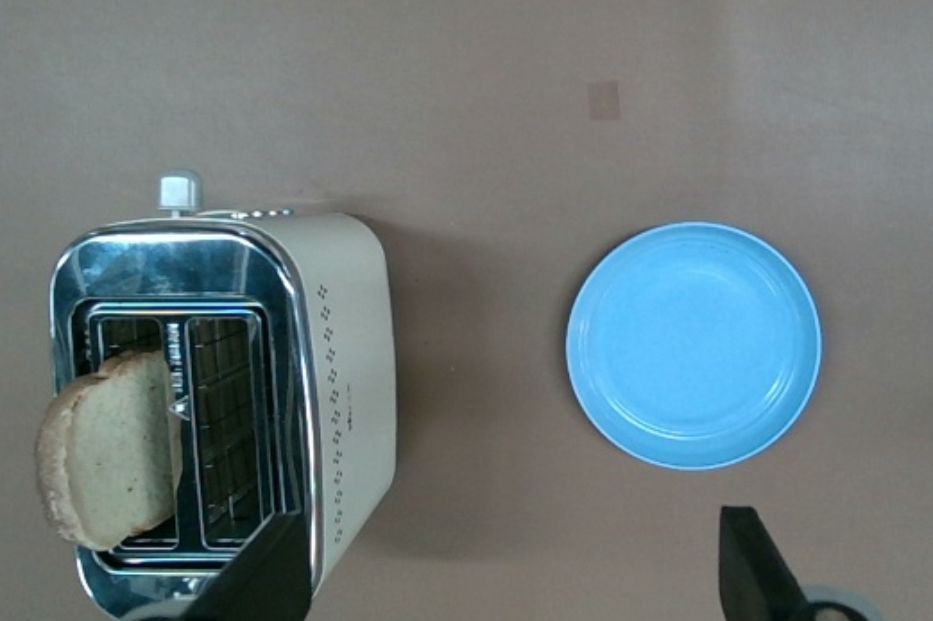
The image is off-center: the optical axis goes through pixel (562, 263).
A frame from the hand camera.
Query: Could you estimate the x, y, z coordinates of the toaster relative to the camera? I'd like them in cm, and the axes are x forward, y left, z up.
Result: (39.0, 16.8, -2.3)
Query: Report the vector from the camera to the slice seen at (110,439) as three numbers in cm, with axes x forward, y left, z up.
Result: (38.2, 25.1, -9.8)
